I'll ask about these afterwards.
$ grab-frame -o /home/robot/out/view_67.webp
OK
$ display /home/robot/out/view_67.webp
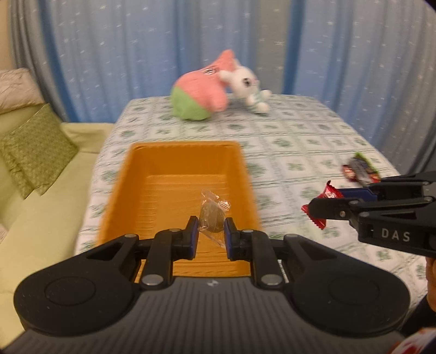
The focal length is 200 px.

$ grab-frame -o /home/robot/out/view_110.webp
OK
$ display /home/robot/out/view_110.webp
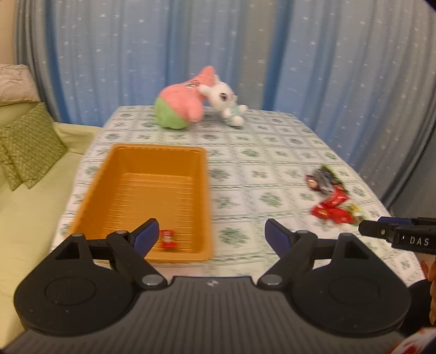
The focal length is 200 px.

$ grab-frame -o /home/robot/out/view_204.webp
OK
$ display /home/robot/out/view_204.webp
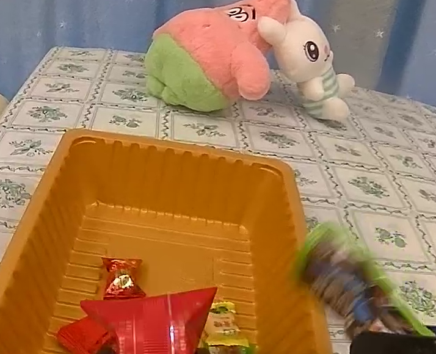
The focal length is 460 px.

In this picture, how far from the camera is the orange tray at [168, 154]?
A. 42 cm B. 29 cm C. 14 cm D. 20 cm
A

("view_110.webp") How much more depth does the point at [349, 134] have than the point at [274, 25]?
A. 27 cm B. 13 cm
A

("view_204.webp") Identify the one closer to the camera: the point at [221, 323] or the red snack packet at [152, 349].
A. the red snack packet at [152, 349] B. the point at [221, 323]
A

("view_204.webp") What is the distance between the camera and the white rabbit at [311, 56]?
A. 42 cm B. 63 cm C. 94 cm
B

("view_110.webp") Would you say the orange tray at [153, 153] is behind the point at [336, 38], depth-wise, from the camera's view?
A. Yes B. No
B

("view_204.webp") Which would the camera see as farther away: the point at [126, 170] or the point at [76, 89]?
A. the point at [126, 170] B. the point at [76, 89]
B

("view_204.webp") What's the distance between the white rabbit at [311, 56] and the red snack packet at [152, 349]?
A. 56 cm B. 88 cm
A

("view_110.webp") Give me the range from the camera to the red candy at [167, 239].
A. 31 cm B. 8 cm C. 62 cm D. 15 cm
A

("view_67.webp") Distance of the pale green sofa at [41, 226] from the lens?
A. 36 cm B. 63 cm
B

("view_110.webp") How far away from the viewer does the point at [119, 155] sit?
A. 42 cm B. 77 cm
A

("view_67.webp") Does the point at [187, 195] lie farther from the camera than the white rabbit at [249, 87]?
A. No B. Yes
A

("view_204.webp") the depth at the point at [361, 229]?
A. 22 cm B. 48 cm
B

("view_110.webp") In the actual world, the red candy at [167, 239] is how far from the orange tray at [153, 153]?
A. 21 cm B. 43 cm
A

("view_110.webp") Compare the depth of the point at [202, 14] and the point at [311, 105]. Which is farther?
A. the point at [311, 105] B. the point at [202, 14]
A

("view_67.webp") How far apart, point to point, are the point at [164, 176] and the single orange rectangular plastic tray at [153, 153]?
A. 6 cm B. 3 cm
A

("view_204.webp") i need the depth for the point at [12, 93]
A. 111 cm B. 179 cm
A

